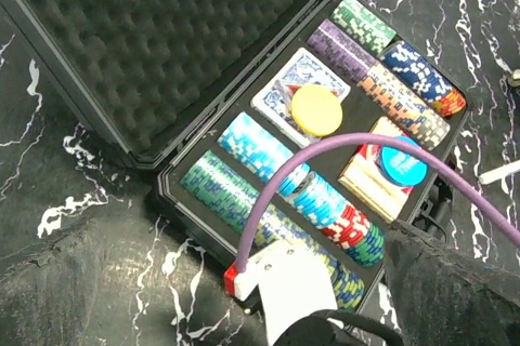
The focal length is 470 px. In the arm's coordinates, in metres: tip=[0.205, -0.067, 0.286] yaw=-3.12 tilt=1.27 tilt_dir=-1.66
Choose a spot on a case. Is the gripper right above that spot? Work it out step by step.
Case: at (164, 2)
Going straight down, the gripper lands at: (134, 308)
Offset right in the image ≈ -0.009 m (measured in the arm's xy plane; from this camera angle, the point appears right of the landing spot)
Offset up in the image ≈ 0.237 m
Image right, in the arm's axes = (cos(yaw), sin(yaw)) = (cos(-3.12), sin(-3.12)) = (-1.000, -0.022)
Image up, in the arm's axes = (-sin(yaw), cos(yaw)) = (0.022, -1.000)
Move = offset right × image right + offset up × image up = -0.009 × (-1.000, -0.022) + 0.237 × (0.022, -1.000) = (0.014, -0.237) m
Goal = tip + move = (0.205, -0.067) + (0.014, -0.237) = (0.219, -0.304) m
Distance to move = √(0.014² + (-0.237)²) = 0.237 m
Lined up (within 0.02 m)? 0.237 ≥ 0.02, so no
